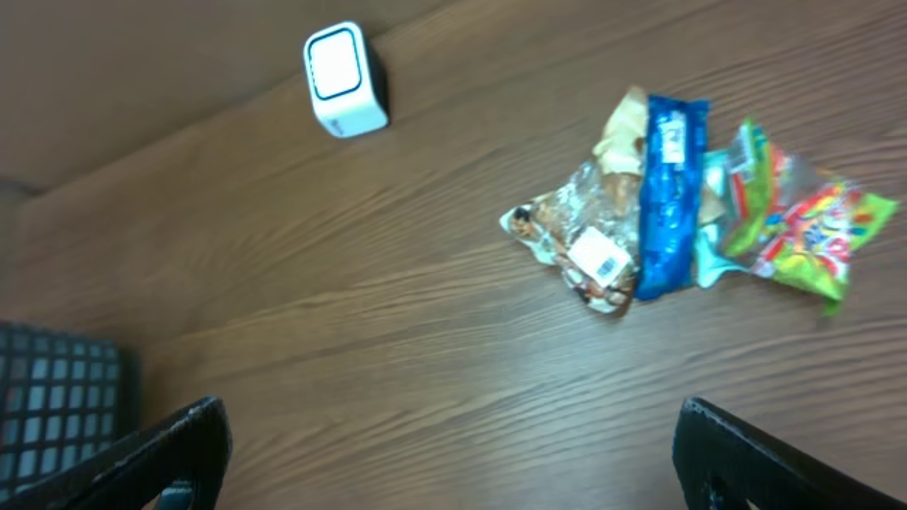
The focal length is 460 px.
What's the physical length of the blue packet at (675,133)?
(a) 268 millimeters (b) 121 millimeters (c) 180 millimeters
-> (c)
